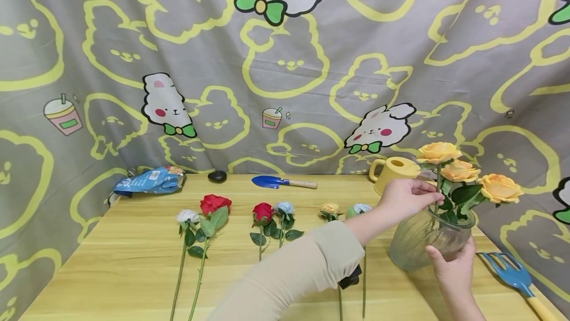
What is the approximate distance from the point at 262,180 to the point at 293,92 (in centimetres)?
32.0

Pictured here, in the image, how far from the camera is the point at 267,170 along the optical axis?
2.334 feet

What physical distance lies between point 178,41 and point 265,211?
45.9cm

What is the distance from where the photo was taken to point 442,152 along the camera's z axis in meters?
0.310

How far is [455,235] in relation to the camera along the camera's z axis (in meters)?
0.352

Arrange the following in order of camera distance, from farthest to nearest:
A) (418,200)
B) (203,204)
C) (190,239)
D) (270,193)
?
(270,193) → (203,204) → (190,239) → (418,200)

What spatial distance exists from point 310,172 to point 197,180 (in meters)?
0.374

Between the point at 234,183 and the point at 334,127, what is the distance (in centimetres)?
36.3

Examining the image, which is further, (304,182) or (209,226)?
(304,182)

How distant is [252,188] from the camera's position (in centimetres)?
64.8

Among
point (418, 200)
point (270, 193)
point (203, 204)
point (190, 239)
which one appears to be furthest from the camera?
point (270, 193)

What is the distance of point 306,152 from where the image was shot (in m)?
0.652

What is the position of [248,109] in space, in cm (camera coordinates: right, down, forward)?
(-10.0, -15.6, 56.3)

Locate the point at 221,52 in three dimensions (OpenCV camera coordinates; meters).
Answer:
(-0.143, -0.272, 0.468)

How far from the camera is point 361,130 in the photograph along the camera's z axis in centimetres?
62.0

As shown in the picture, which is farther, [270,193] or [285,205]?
[270,193]

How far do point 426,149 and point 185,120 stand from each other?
1.841 feet

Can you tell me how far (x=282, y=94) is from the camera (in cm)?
52.5

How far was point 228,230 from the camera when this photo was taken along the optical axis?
0.520 metres

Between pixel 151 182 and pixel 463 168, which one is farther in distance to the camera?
pixel 151 182

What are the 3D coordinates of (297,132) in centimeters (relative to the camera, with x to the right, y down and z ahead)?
(3.7, -9.4, 60.3)

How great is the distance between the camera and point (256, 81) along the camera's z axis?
0.497 m

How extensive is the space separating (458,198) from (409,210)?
122mm
